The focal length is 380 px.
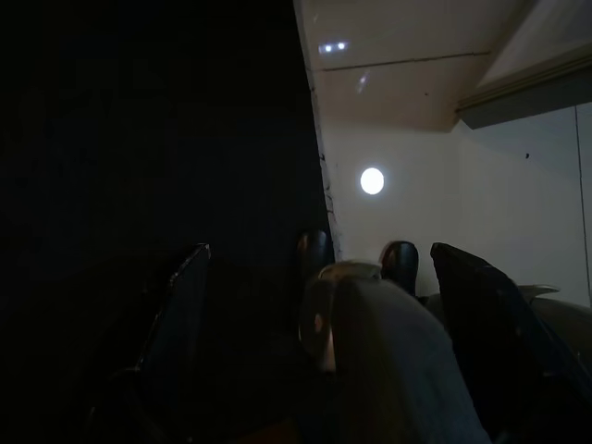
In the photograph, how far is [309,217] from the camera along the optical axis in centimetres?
67.1

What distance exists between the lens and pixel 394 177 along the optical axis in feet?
2.264

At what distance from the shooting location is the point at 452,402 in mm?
71

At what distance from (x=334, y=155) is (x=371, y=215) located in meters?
0.129

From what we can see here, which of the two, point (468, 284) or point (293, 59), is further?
point (293, 59)

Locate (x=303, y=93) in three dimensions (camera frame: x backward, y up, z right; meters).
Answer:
(-0.635, 0.223, 0.007)

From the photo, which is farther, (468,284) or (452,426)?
(468,284)

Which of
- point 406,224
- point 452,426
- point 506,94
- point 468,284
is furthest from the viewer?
point 406,224

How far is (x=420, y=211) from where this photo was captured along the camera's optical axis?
706 millimetres

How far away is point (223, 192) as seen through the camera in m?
0.633

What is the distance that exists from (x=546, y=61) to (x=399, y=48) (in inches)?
10.06

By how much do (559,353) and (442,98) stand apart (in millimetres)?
704

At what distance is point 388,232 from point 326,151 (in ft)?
0.633

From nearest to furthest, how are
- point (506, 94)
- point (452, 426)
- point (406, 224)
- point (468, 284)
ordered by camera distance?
point (452, 426), point (468, 284), point (506, 94), point (406, 224)

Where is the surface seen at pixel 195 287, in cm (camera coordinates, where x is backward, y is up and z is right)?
(-9.5, -1.6, -2.7)

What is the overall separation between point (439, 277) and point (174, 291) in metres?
0.077

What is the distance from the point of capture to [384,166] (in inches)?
26.97

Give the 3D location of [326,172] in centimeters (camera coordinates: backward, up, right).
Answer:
(-66.7, 9.2, 4.9)

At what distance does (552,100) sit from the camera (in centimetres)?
47.5

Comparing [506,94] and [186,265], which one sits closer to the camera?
[186,265]

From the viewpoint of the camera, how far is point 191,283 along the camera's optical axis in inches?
3.63

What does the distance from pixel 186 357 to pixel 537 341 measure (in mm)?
70

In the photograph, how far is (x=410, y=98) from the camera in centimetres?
67.4
